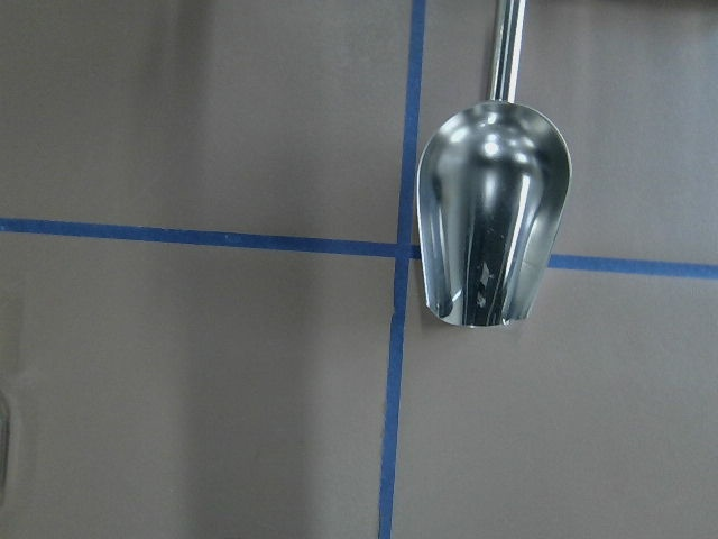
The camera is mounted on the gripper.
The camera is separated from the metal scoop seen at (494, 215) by 33.8 centimetres.
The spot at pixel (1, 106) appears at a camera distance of 37.6 centimetres.
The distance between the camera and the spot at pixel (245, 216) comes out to 37.1 centimetres.
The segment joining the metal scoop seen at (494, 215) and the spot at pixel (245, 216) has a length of 17.3 centimetres.
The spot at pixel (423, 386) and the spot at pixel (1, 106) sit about 36.7 centimetres from each other.
